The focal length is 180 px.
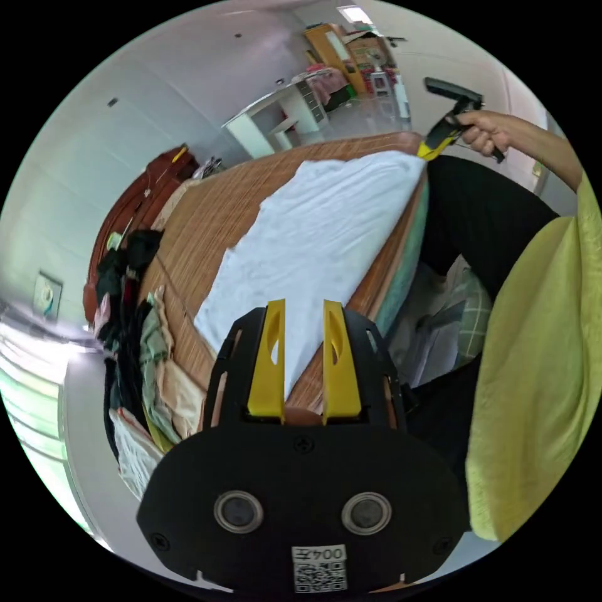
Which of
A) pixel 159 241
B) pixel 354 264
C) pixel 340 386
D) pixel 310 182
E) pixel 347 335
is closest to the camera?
pixel 340 386

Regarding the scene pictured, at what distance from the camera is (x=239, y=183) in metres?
0.748

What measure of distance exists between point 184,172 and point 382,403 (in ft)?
8.530

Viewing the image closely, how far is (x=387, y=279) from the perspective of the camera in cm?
26.5

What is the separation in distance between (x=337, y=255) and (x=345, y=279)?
0.192 feet

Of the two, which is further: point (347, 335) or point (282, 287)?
point (282, 287)

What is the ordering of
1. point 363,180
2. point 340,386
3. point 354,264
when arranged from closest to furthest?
point 340,386 → point 354,264 → point 363,180

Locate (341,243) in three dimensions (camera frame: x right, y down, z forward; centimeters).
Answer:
(7.2, -12.0, 31.6)

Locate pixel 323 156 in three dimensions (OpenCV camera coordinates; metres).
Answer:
(0.075, -0.546, 0.503)

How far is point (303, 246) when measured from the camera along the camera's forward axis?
0.382 metres

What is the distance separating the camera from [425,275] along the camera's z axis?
791 millimetres

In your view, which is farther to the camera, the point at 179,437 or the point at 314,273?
the point at 179,437

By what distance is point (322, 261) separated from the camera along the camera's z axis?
330mm

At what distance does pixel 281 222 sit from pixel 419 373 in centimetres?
72.3

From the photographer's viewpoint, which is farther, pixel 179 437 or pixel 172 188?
pixel 172 188

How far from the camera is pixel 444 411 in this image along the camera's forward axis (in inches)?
6.82

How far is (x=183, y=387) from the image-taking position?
46.2 cm

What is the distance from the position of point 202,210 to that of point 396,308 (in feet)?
3.738

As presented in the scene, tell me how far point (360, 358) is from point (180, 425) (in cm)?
63.1

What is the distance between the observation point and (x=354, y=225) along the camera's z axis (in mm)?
314

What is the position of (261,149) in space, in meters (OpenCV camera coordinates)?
(-0.495, -1.862, 1.566)

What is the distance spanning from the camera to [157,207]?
140.5cm

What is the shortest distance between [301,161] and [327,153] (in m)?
0.110
